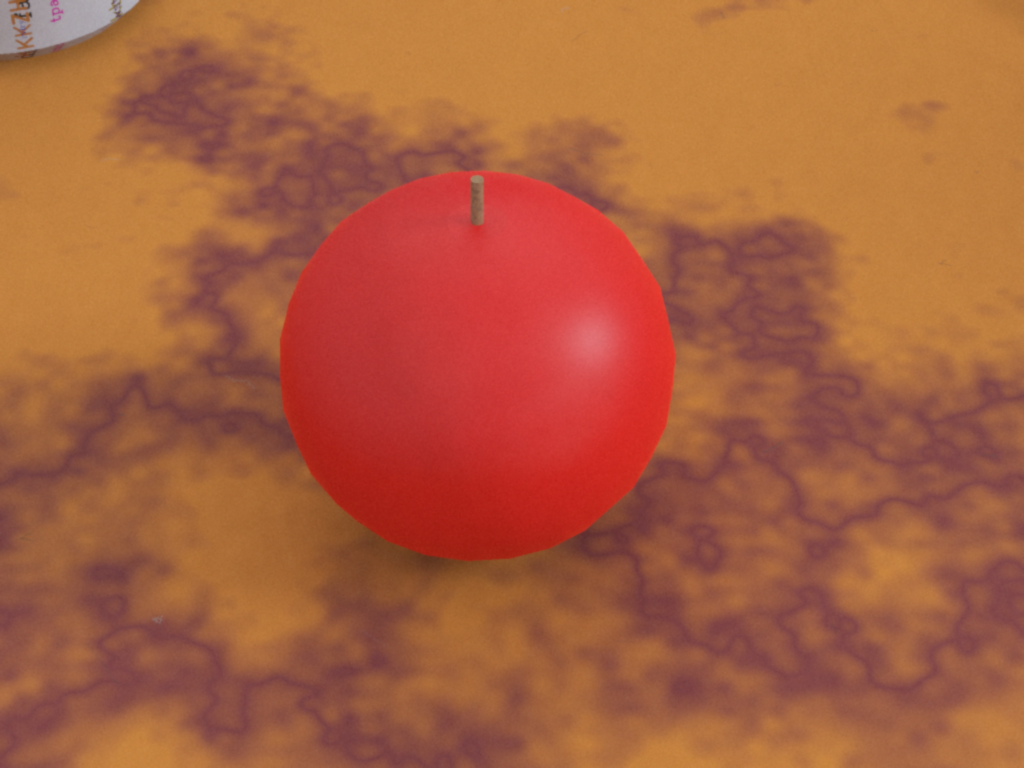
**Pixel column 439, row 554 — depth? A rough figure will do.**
Approx. 0.39 meters.

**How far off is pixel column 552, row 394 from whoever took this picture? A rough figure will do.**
Approx. 0.36 meters.

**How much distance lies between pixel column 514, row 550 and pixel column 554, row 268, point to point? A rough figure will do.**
Approx. 0.06 meters.

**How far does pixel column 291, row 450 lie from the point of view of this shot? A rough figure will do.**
Approx. 0.44 meters.

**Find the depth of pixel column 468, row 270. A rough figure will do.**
Approx. 0.37 meters.

